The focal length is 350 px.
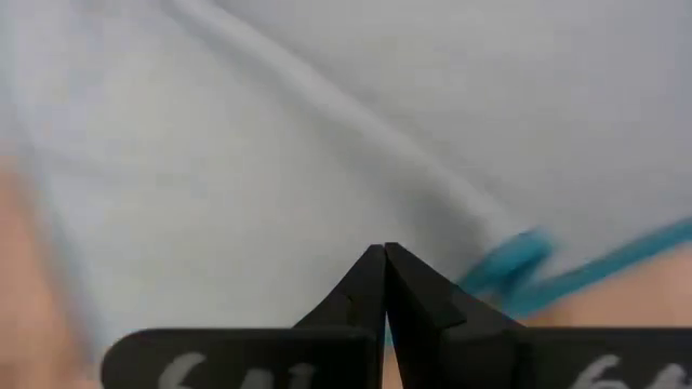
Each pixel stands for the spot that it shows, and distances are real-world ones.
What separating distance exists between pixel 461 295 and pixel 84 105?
0.676 ft

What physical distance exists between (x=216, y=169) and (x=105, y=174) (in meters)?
0.063

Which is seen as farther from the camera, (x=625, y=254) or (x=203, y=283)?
(x=203, y=283)

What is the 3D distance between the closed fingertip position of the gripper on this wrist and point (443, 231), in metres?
0.027

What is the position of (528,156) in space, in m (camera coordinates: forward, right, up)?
(0.118, 0.061, 0.014)

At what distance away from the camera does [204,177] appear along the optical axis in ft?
0.499

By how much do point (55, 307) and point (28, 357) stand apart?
25 mm

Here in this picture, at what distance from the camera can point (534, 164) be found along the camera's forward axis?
117mm

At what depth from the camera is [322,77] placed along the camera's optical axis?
14.5 cm

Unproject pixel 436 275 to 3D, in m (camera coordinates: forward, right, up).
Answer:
(0.080, 0.020, -0.018)

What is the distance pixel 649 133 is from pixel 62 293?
245mm

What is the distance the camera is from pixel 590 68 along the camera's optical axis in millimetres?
118

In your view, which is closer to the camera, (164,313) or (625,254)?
(625,254)

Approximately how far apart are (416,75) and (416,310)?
0.095 meters

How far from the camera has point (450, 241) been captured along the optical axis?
12.0cm

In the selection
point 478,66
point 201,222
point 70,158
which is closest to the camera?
point 478,66

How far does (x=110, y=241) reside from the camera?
160mm

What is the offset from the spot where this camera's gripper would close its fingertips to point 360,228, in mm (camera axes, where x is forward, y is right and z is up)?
(20, -6, 8)

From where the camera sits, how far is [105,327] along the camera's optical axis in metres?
0.153

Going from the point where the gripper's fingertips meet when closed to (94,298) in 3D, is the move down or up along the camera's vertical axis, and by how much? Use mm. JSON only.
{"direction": "down", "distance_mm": 26}

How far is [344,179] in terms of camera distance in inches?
5.29

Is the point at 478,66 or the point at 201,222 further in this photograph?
the point at 201,222

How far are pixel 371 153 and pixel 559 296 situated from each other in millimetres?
79

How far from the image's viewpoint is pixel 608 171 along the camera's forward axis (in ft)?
0.364

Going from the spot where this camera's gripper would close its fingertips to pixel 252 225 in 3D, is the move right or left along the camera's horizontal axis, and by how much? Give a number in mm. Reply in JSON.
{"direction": "left", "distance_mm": 49}

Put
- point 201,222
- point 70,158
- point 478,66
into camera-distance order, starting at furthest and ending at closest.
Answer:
point 70,158
point 201,222
point 478,66

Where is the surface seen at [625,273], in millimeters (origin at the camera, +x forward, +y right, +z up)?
(105, 84, -23)
